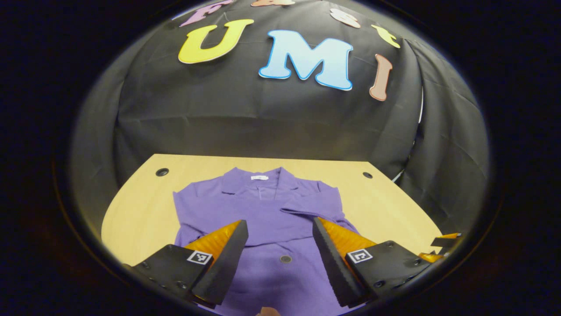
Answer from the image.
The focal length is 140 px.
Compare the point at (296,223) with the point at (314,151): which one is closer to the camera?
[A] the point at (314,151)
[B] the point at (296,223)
B
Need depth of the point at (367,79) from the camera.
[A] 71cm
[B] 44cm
B
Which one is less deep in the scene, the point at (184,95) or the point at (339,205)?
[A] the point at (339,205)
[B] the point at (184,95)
A
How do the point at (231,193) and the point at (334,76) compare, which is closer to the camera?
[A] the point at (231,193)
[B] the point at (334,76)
A
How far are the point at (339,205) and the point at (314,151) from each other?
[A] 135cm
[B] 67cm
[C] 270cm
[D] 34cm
D
